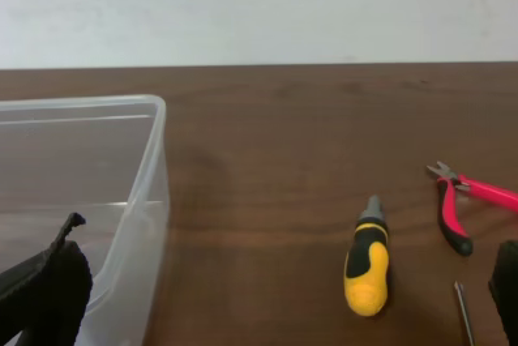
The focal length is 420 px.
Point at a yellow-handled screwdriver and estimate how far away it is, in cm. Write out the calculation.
Pixel: (367, 257)
Edges: (347, 255), (388, 255)
Apparent size = 388 - 347 = 41 px
Actual size ~ 2.6 cm
Distance from the camera = focal length * actual size / apparent size = 420 * 2.6 / 41 = 26.6 cm
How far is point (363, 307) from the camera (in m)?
0.254
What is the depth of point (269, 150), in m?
0.432
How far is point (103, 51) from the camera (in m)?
0.598
